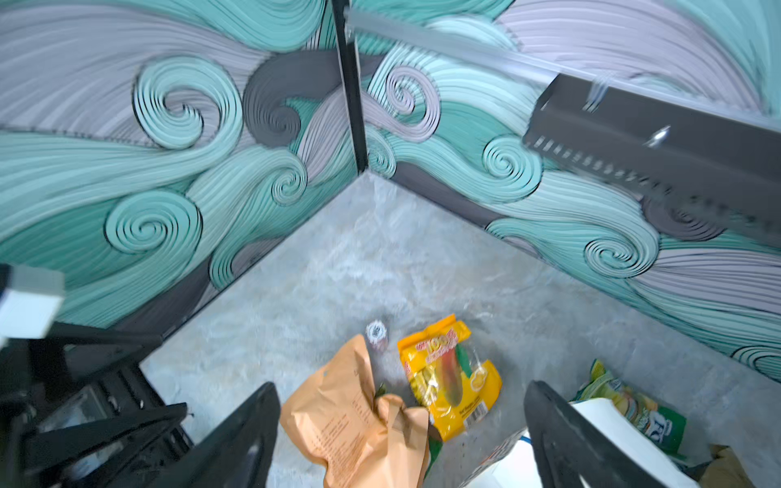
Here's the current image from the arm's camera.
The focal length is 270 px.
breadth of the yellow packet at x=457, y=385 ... 11.9 centimetres.
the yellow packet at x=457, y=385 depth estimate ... 46.1 centimetres.
